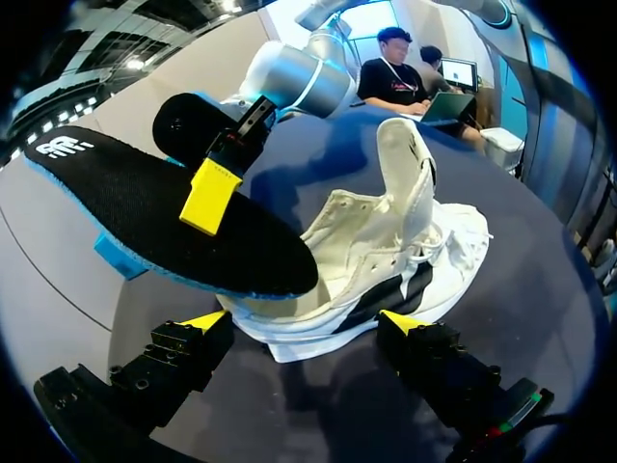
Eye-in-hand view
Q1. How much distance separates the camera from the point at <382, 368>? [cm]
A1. Maybe 15.5 centimetres.

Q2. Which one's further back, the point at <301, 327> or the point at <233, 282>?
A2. Probably the point at <301, 327>.

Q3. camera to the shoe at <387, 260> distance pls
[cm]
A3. Looks like 12.0 centimetres.

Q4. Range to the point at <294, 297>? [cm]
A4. Its depth is about 11.1 centimetres.

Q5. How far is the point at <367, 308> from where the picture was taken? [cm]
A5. Estimated at 13.6 centimetres.

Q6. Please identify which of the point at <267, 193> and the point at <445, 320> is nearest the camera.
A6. The point at <445, 320> is nearer the lens.

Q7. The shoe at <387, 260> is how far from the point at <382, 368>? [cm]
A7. About 11.9 centimetres.

